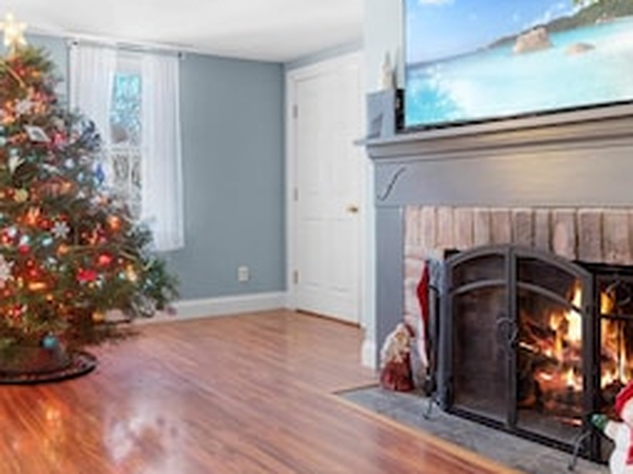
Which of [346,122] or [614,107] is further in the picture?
[346,122]

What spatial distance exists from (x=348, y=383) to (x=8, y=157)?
2.22 meters

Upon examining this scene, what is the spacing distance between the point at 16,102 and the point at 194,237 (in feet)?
7.35

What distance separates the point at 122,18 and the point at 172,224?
1687 millimetres

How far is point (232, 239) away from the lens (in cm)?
549

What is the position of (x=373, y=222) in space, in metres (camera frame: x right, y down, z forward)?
(0.29, -0.10, 3.84)

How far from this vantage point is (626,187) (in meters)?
2.61

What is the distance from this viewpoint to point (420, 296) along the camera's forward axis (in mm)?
3320

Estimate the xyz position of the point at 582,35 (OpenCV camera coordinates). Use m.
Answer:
(0.98, -0.78, 2.62)

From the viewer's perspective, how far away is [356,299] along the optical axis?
5.15 metres

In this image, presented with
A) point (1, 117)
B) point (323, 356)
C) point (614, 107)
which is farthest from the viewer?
point (323, 356)

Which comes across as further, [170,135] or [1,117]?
[170,135]

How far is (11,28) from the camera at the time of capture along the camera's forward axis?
10.9 feet

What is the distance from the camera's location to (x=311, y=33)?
186 inches

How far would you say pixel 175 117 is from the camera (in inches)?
195

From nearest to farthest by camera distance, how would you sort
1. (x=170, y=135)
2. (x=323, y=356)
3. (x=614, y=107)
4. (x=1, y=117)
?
1. (x=614, y=107)
2. (x=1, y=117)
3. (x=323, y=356)
4. (x=170, y=135)

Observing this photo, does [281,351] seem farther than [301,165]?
No

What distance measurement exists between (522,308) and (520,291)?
0.28 feet

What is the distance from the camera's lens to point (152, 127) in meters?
4.84

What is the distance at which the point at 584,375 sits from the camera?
2662mm

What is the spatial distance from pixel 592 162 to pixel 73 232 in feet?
8.40

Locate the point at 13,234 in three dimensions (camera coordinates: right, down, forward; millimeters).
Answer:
(-1637, -12, 3154)

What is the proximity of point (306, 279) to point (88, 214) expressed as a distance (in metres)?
2.51
